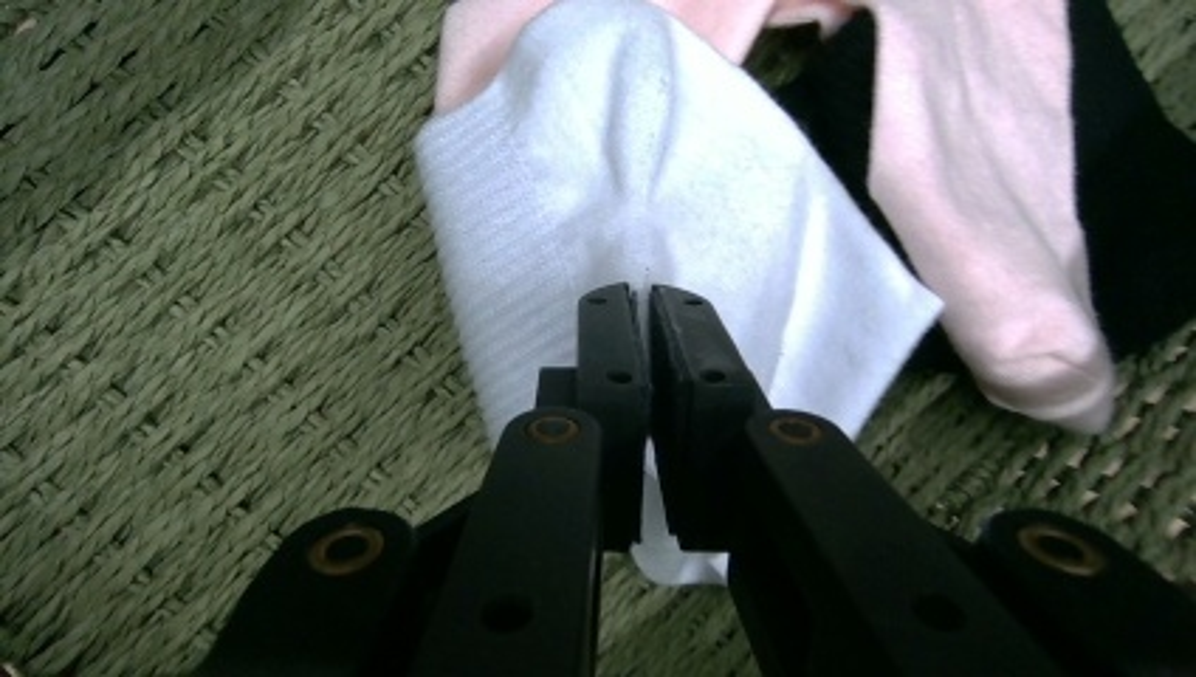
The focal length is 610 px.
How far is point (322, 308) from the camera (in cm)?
14.7
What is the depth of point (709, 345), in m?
0.09
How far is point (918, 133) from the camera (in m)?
0.13
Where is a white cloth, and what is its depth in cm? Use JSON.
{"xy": [621, 170], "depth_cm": 10.9}
